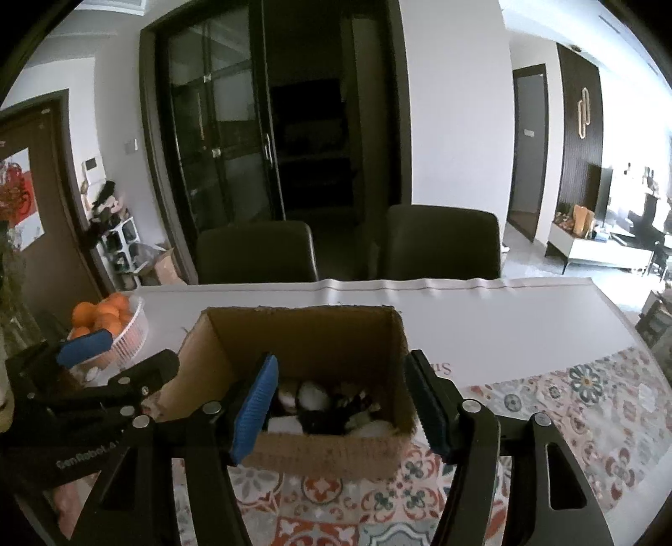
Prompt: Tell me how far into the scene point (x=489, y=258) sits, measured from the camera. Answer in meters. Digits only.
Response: 0.671

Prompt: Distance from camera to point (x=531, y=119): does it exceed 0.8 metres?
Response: Yep.

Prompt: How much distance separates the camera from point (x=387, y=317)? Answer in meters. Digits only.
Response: 0.273

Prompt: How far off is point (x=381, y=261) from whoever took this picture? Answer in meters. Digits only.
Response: 0.760

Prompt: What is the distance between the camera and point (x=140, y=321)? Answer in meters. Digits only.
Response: 0.449

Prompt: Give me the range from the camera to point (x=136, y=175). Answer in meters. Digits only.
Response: 1.205

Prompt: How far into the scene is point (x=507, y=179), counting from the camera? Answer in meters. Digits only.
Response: 1.122

